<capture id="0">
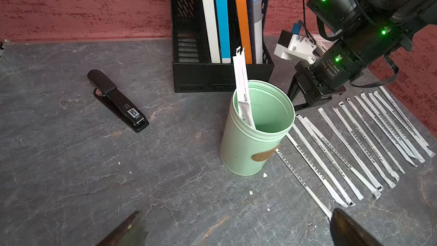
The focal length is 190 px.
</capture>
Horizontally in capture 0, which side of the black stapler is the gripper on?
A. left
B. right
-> B. right
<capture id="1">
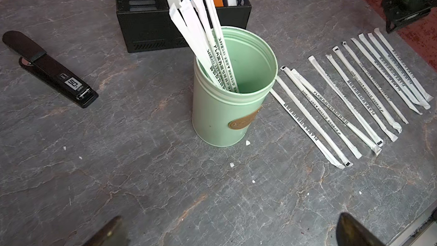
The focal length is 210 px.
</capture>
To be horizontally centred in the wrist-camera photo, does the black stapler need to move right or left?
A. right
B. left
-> A. right
